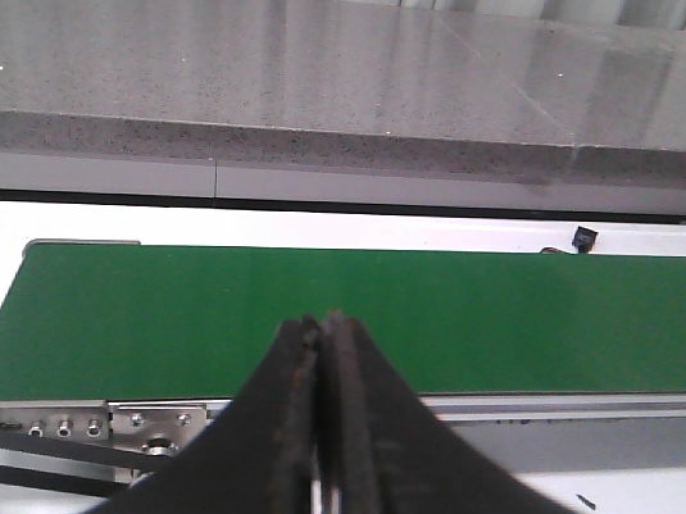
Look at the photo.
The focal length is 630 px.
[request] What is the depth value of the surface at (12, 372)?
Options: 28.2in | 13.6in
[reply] 13.6in
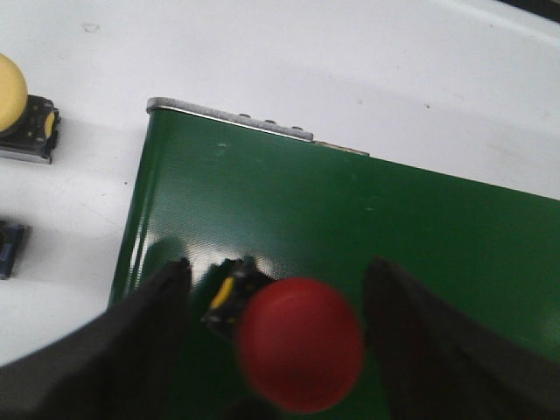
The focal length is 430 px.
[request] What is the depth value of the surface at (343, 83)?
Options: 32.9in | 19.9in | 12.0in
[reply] 12.0in
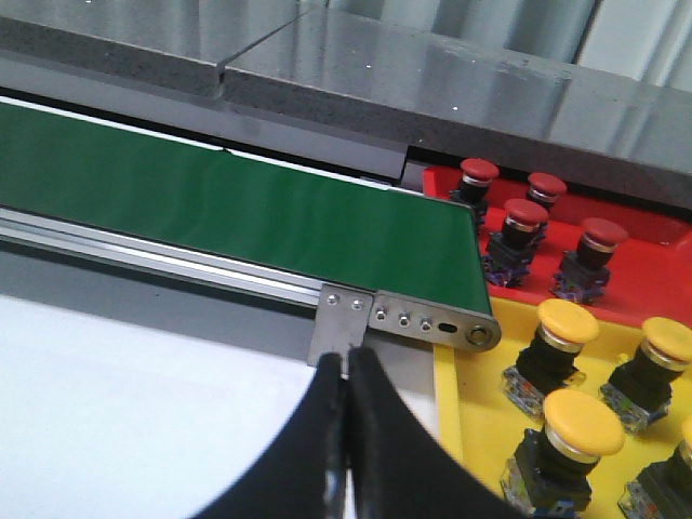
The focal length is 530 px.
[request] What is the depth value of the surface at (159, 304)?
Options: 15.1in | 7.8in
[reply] 15.1in
